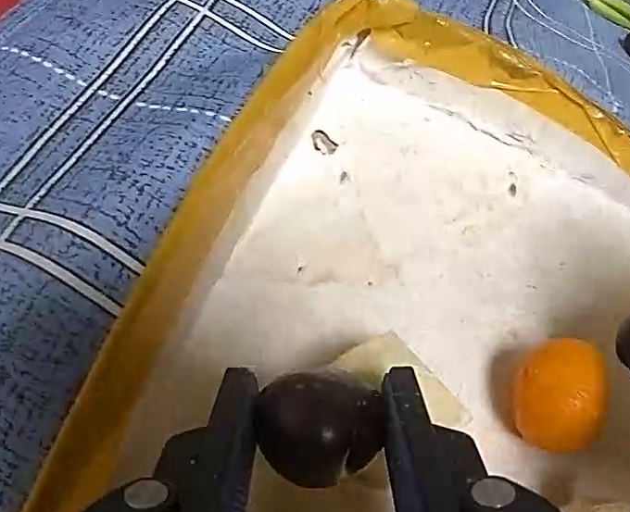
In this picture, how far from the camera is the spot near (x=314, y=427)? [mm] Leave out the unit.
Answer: 107
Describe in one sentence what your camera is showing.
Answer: Two black gripper fingers are around a glossy dark round object over a shallow white-lined container with yellowish-brown edges, with a round orange object to the right, all on a blue patterned fabric.
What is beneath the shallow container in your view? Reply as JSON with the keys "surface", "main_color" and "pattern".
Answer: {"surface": "fabric", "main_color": "blue", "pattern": "pale lines and dark speckles"}
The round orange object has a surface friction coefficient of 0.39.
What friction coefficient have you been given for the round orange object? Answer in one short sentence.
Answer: Its surface friction coefficient is 0.39.
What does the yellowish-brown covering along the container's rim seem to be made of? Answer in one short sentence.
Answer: It seems to be made of shiny plastic packing tape.
